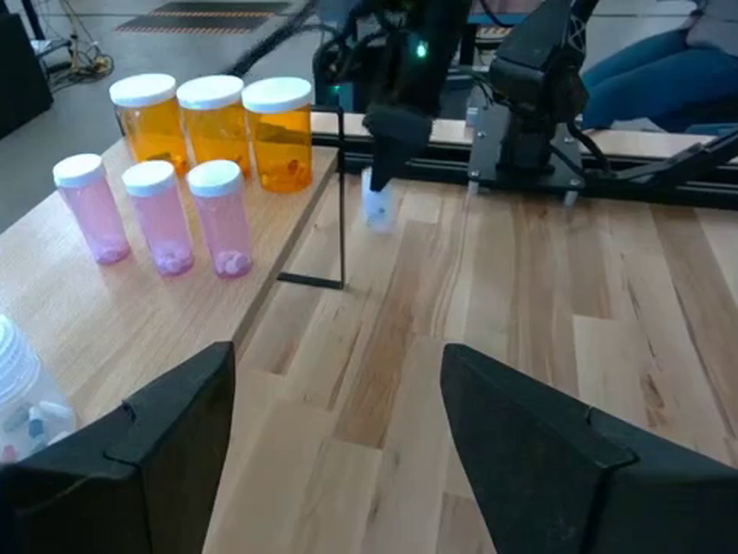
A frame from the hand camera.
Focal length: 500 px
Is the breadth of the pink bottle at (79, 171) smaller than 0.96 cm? nope
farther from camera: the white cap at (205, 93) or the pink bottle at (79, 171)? the white cap
